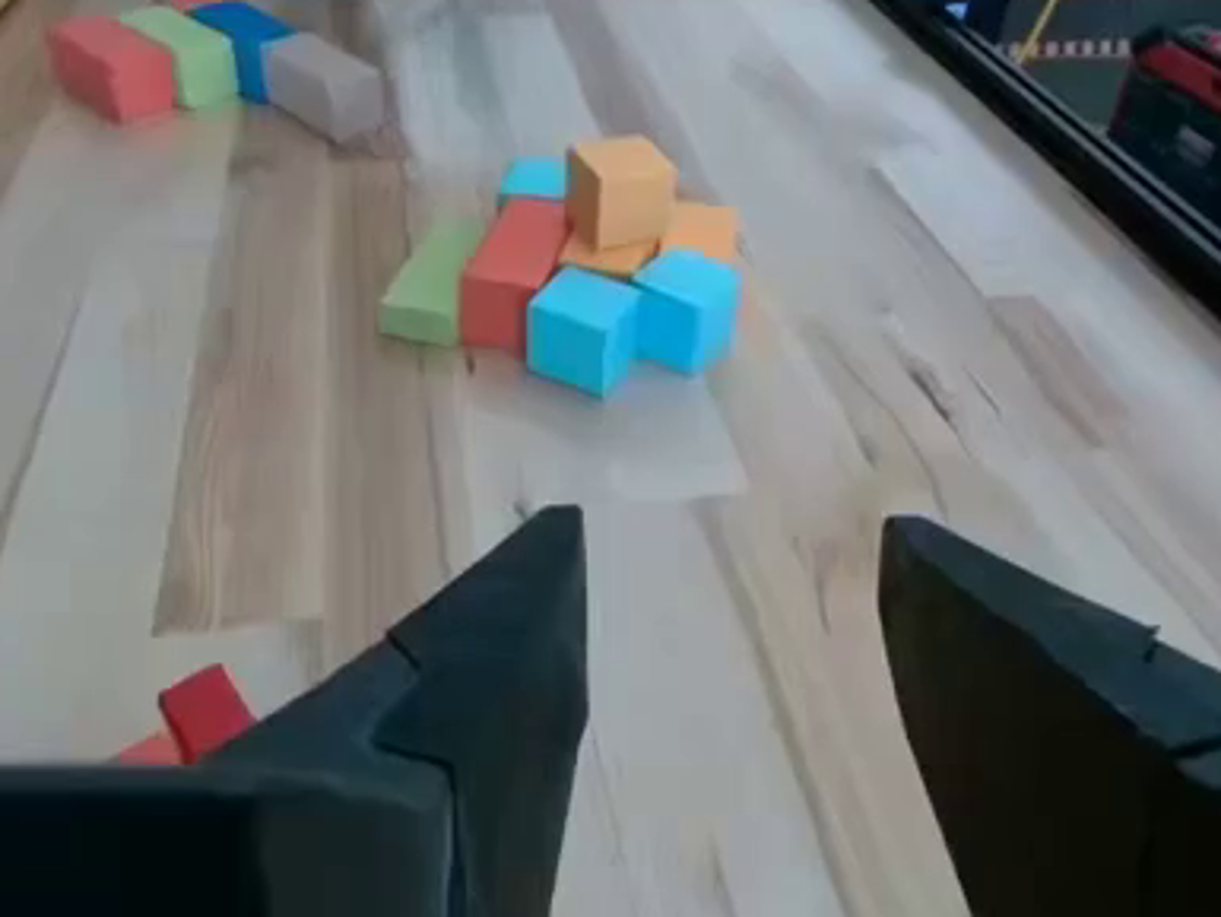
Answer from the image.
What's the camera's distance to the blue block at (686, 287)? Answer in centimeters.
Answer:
Approx. 35.9 cm
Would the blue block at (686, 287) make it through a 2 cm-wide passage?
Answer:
No
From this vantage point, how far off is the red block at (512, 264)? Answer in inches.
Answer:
Approx. 14.2 in
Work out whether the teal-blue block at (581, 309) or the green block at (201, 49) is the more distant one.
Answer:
The green block
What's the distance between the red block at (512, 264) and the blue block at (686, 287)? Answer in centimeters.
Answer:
Approx. 6.2 cm
